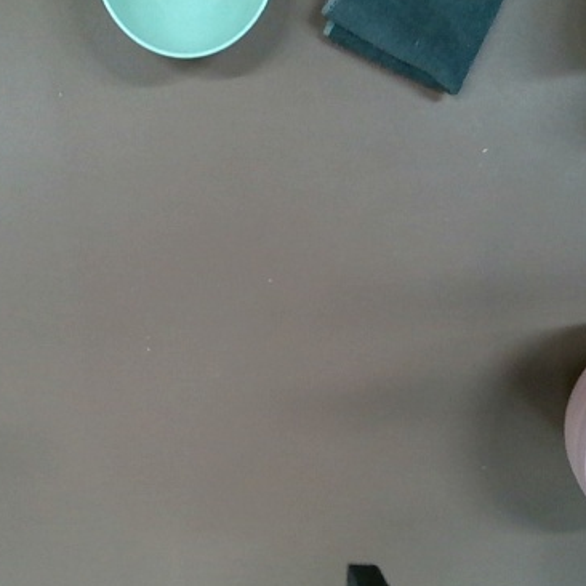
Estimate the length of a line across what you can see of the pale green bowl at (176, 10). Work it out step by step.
True size ≈ 10.5 cm
Edges: (109, 12), (261, 12)
Apparent size = 261 − 109 = 152 px
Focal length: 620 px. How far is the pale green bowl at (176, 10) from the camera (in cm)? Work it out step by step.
Depth = focal length × true size / apparent size = 620 × 10.5 / 152 = 42.8 cm
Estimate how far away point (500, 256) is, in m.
0.511
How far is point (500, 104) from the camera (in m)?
0.479
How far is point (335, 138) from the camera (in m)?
0.485
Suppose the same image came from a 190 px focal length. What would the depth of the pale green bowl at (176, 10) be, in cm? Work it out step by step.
Depth = focal length × true size / apparent size = 190 × 10.5 / 152 = 13.1 cm
